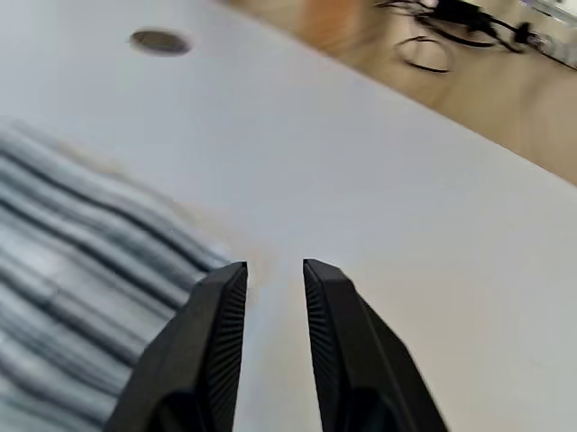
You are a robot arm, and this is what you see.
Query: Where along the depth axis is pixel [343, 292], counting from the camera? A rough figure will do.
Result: 7 cm.
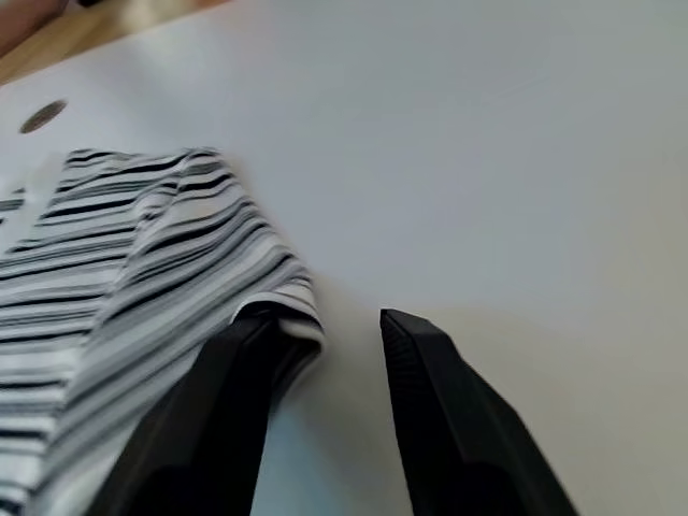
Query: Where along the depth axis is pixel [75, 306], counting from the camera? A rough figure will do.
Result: 14 cm.
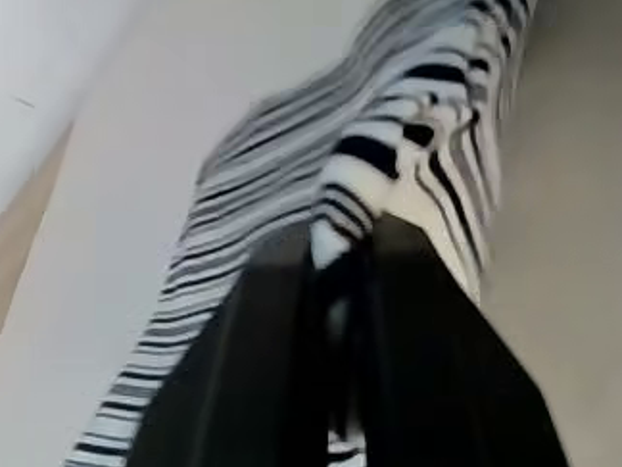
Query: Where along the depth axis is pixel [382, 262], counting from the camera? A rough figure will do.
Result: 7 cm.
